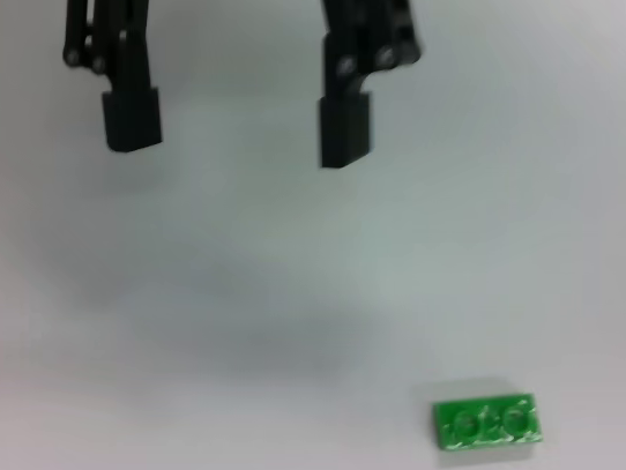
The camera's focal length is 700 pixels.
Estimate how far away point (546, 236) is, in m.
0.26
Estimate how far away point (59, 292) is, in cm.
26.3
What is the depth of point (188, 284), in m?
0.26
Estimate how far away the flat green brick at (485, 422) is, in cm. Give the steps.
Real size ≈ 3.3 cm
Opposite edges: (434, 427), (537, 417)
Apparent size = √((537 - 434)² + (427 - 417)²) = 103 px
Depth = focal length · real size / apparent size = 700 · 3.3 / 103 = 22.4 cm
